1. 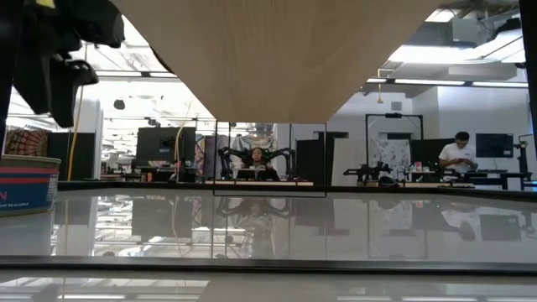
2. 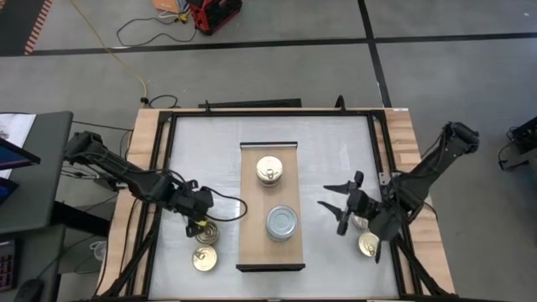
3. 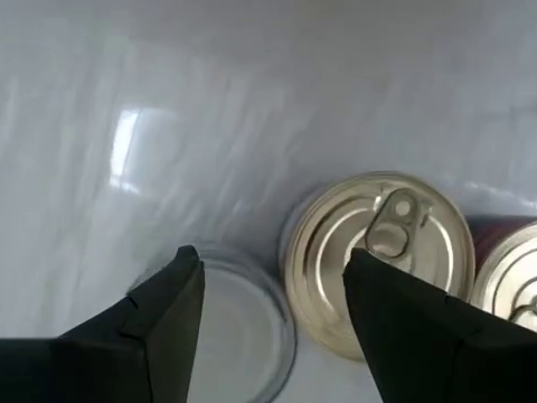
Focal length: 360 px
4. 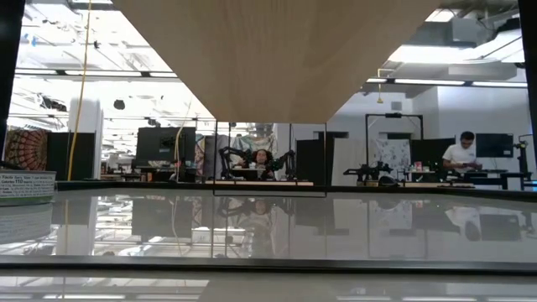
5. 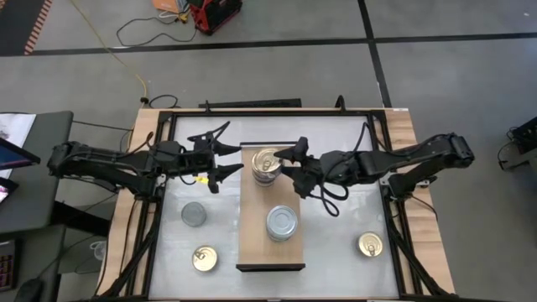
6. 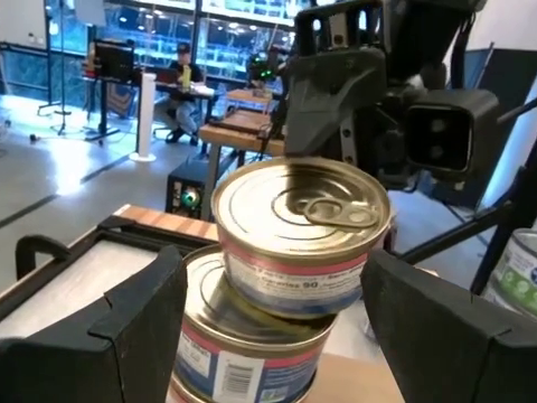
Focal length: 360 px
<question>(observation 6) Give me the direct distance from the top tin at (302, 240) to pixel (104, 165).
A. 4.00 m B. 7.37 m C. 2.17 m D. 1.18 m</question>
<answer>A</answer>
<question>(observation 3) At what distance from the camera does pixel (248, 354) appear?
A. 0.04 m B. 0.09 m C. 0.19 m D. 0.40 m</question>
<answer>C</answer>
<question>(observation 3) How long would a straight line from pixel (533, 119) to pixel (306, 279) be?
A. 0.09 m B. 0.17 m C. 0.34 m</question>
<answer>B</answer>
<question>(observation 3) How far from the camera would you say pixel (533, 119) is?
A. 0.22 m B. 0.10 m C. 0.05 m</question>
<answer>A</answer>
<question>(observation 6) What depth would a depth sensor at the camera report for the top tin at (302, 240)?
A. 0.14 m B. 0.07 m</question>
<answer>A</answer>
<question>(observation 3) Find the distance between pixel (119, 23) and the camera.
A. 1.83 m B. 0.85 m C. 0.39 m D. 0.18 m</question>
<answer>D</answer>
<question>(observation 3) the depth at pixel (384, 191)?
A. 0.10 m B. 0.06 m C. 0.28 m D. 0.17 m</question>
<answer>D</answer>
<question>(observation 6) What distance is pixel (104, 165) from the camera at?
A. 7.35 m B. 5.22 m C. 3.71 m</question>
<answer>C</answer>
